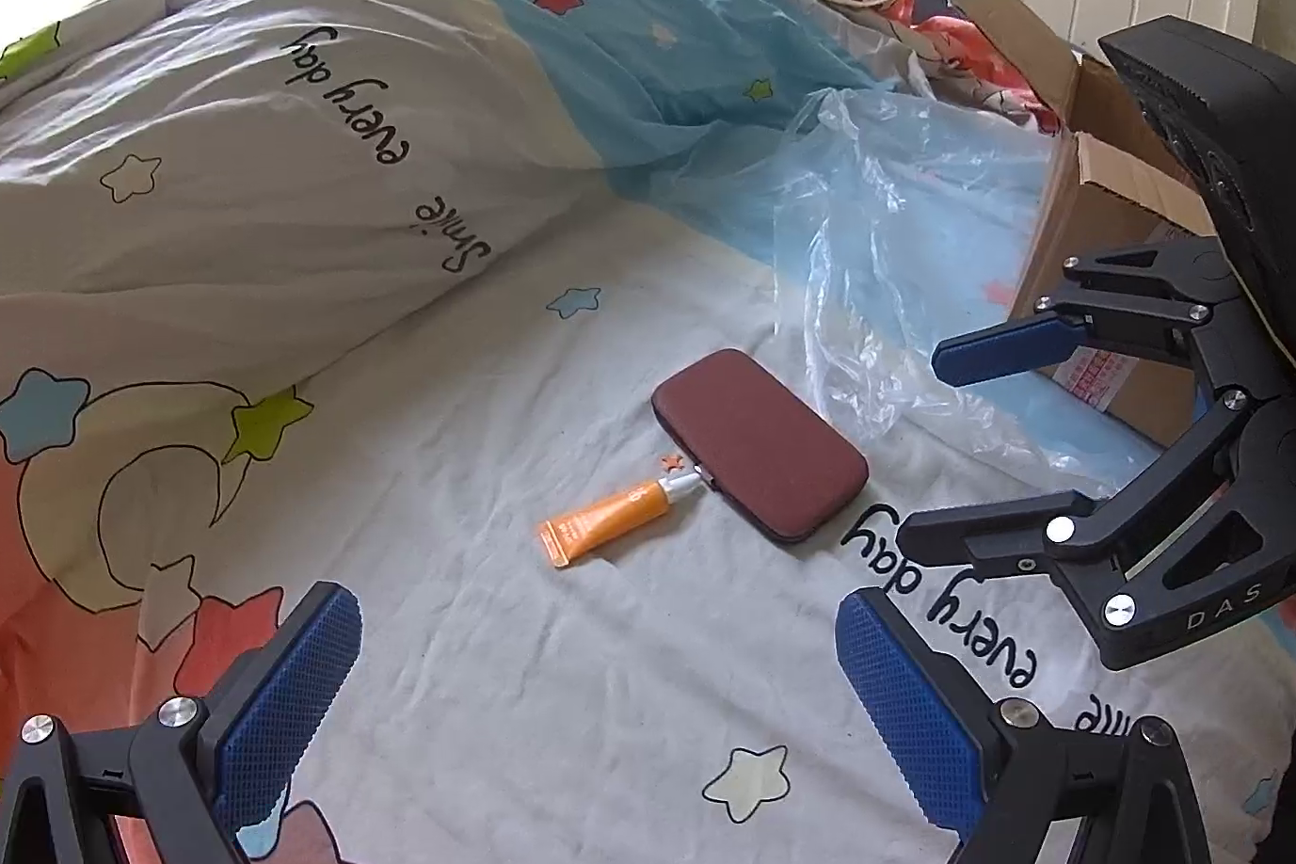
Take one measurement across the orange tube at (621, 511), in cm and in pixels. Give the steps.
Actual span ~ 7.8 cm
Edges: (545, 550), (701, 472)
Span in the image = sqrt((701 - 545)**2 + (550 - 472)**2) = 174 px
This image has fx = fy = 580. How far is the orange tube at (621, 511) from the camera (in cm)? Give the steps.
Depth = focal length * actual span / span in the image = 580 * 7.8 / 174 = 26.0 cm
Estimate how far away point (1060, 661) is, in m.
0.179
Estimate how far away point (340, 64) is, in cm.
26.6
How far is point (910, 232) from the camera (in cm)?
36.3
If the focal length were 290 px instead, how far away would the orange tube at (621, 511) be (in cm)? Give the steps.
Depth = focal length * actual span / span in the image = 290 * 7.8 / 174 = 13.0 cm
